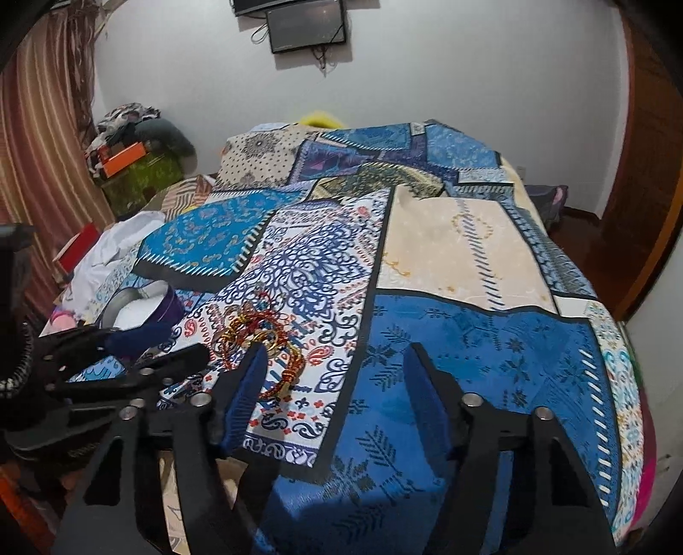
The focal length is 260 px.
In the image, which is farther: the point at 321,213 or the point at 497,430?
the point at 321,213

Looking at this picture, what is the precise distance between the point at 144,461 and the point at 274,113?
164.1cm

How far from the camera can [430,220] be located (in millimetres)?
289

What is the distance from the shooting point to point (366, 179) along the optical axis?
1.494 ft

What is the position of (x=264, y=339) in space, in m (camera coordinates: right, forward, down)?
(-0.046, 0.172, 0.038)

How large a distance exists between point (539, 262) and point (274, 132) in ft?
2.259

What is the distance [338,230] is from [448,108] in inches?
54.84

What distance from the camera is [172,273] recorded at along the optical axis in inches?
12.04

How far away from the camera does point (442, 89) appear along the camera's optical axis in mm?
1035

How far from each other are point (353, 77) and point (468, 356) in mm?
1473

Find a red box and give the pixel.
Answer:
[79,251]

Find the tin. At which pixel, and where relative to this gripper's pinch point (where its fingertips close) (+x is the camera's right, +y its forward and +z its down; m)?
(141, 305), offset (-0.215, 0.109, -0.011)

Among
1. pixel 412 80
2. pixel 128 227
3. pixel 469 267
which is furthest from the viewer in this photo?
pixel 412 80

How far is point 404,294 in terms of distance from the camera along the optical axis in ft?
0.609

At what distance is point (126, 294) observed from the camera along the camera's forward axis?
0.246 metres

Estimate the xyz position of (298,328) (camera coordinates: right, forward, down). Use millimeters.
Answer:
(-24, 176, 31)

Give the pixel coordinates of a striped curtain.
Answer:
(38, 141)

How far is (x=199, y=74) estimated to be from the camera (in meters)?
1.087

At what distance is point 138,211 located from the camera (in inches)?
52.06

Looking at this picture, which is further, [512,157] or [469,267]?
[512,157]
